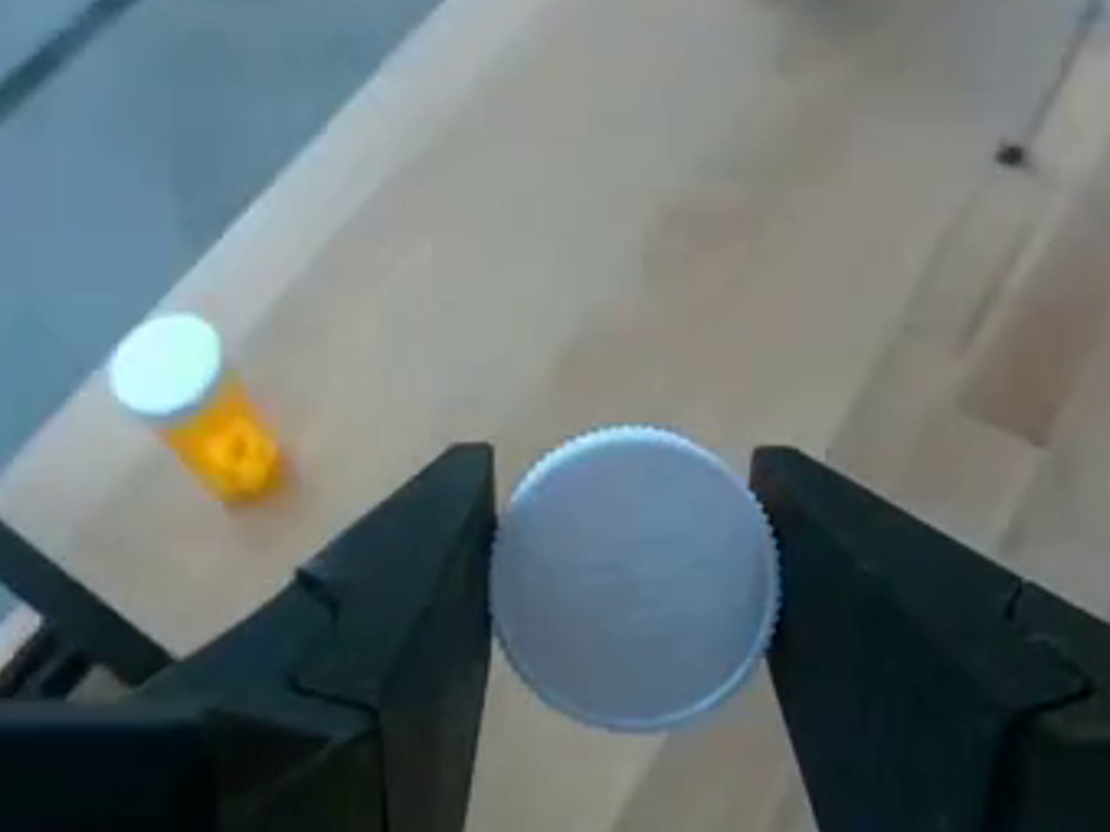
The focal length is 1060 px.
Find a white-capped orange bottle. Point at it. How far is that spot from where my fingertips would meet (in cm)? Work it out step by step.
Where the fingertips would meet: pixel (642, 499), depth ≈ 11.0 cm
White-capped orange bottle: pixel (178, 388), depth ≈ 24.2 cm
Ahead = object depth - fingertip depth = 24.2 - 11.0 = 13.2 cm
Right of the fingertips ≈ -9.3 cm
Down from the fingertips ≈ -0.2 cm
Distance = √(ahead² + right² + down²) = √(13.2² + (-9.3)² + (-0.2)²) = 16.1 cm
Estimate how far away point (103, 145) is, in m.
1.694
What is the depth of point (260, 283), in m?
0.331
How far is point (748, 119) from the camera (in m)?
0.346
